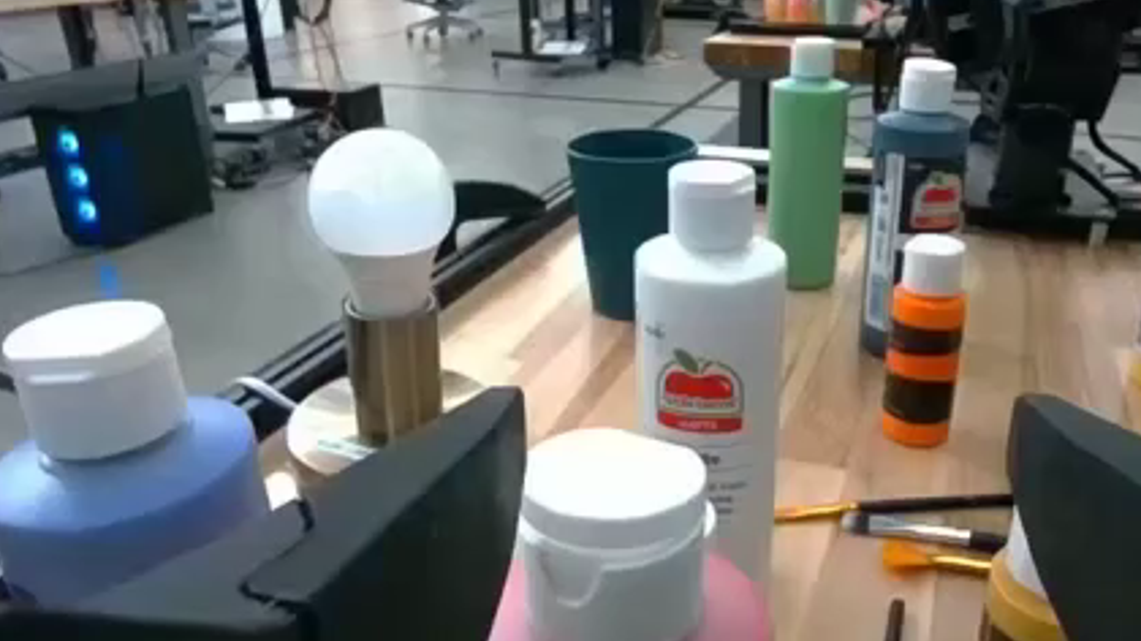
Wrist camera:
Input: From the image, estimate how long the orange-and-black striped bottle seen at x=925, y=338 really is. I need it in inches. Reply in plain English.
Output: About 3.5 in, I think.
Input: How far back from the lens is the orange-and-black striped bottle seen at x=925, y=338 (inches)? Reply in plain English.
Output: About 14.3 in from the camera.
Input: From this photo, how wide is the orange-and-black striped bottle seen at x=925, y=338 (inches)? Reply in plain English.
Output: 1.1 in
